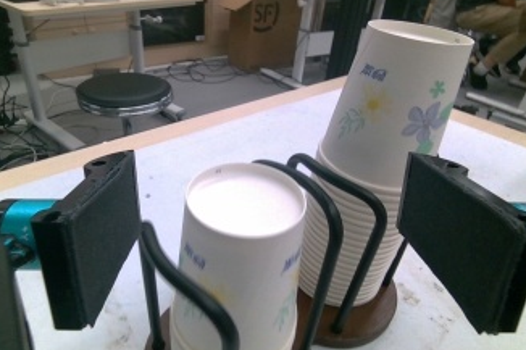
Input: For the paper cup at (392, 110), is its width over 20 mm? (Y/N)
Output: Y
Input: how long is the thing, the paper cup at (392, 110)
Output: I'd put the paper cup at (392, 110) at 97 mm.
